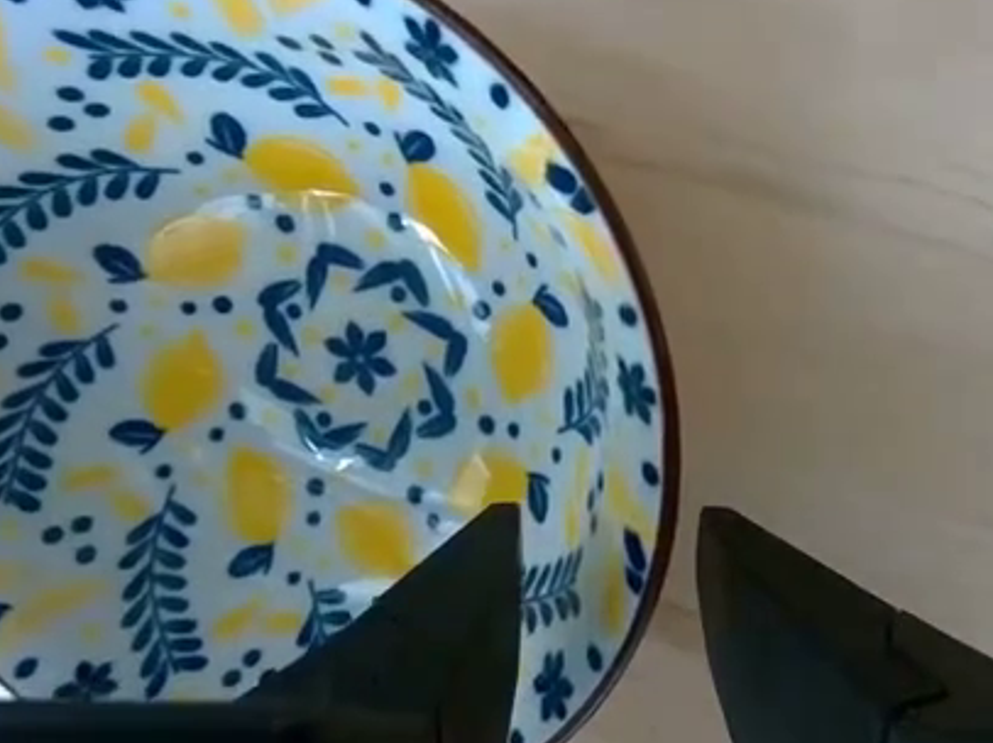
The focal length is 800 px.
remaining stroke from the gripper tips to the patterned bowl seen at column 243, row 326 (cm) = 5.1
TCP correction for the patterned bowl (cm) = 6.9 to the left, 1.9 up
